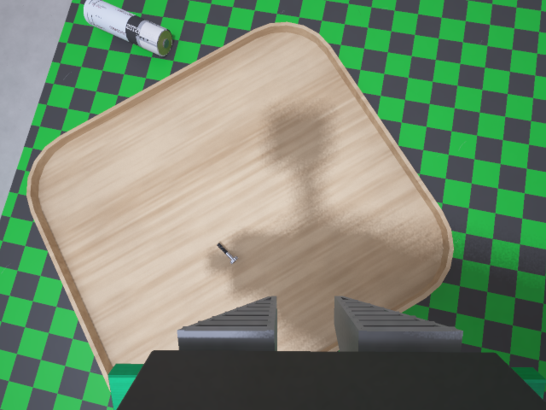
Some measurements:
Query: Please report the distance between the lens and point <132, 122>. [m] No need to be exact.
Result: 0.24 m
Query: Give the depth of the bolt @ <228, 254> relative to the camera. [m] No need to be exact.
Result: 0.22 m
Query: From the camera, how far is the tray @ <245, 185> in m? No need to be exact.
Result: 0.23 m
